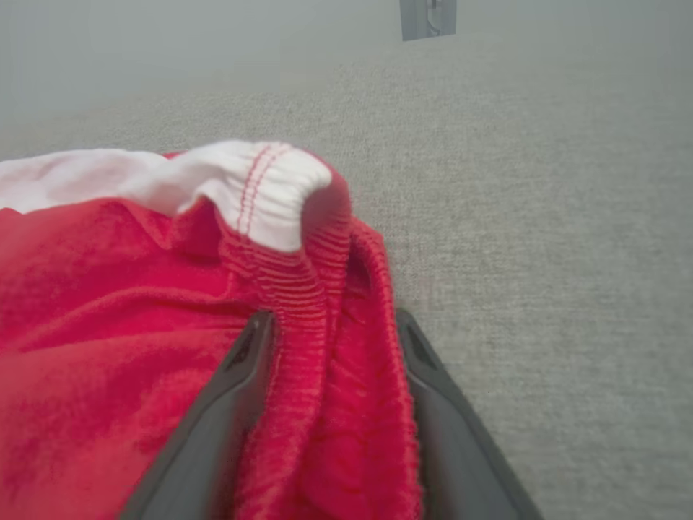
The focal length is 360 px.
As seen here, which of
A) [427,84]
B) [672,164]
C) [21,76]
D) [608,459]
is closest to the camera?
[608,459]

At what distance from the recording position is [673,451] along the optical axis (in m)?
0.07

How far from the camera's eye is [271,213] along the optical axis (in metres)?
0.09

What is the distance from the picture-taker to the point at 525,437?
7.4 cm

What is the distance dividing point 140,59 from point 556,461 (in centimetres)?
69.9

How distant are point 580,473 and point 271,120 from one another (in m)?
0.19

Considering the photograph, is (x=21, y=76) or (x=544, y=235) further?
(x=21, y=76)

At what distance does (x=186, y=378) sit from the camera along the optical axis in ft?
0.30

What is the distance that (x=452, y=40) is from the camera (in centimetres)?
21.7

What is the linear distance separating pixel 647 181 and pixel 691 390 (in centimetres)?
6.7

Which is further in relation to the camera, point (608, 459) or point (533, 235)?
point (533, 235)

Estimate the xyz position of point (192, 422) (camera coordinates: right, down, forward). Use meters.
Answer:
(-0.030, 0.032, 0.066)

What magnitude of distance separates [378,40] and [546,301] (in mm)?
526

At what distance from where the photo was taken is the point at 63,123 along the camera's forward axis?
27.8cm

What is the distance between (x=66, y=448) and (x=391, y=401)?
8.1cm

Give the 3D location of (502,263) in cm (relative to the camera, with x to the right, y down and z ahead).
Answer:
(4.4, 0.1, 10.2)

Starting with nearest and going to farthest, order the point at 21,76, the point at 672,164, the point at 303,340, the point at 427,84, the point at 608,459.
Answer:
1. the point at 608,459
2. the point at 303,340
3. the point at 672,164
4. the point at 427,84
5. the point at 21,76

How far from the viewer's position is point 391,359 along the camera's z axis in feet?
0.28

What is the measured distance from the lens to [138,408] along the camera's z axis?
3.39 inches

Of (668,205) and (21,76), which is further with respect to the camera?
(21,76)

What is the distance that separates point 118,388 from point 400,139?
13.3cm

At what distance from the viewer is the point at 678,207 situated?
0.10 metres

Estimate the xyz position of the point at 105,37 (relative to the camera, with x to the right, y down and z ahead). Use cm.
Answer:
(-36.2, -33.6, 52.9)
